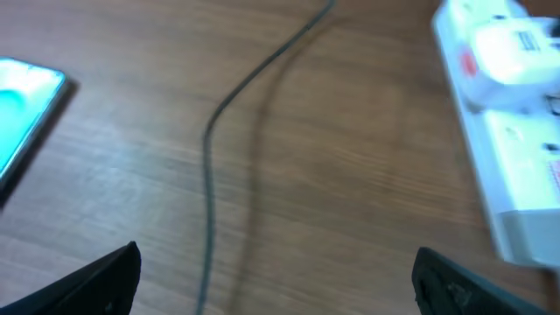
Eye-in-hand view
Could you tell me the side and height adjustment to line the gripper up with the adapter located at (x=512, y=47)? Answer: Right 14.2 cm, then up 6.0 cm.
So is the phone located at (x=22, y=108) left of the fingers, or right of them? Answer: Left.
Should you shift left or right to be lined up with the strip located at (x=512, y=176)? Answer: Right.
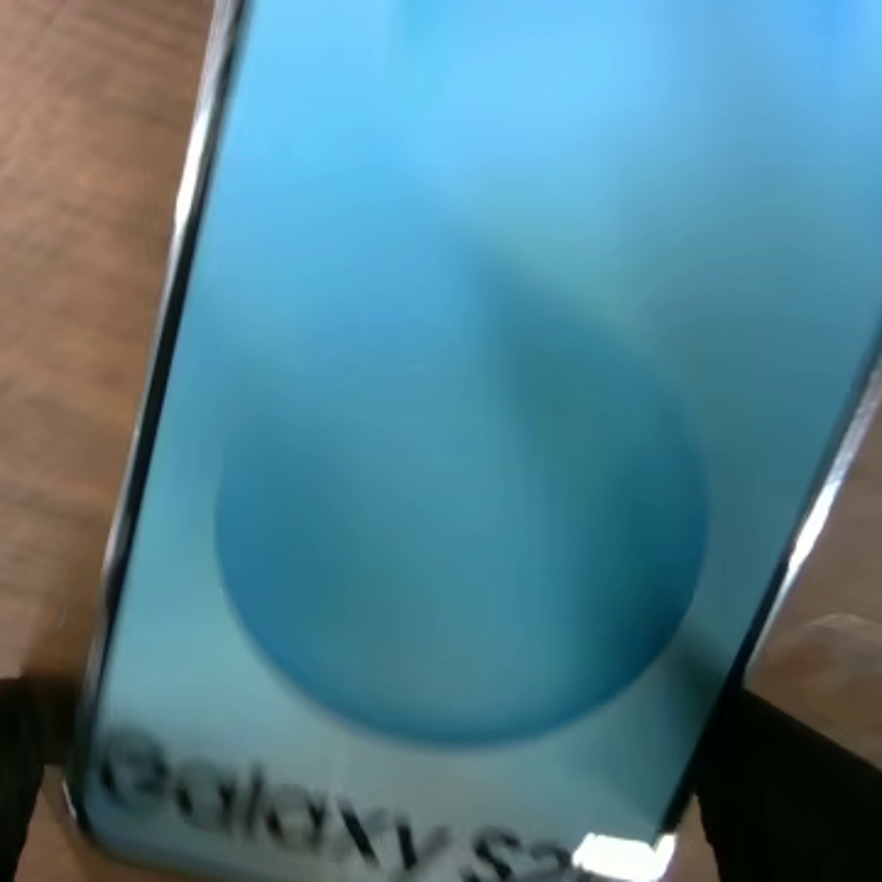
Could you tell me the side and height adjustment to line the gripper up with the phone? Answer: Right 1.5 cm, then up 4.0 cm.
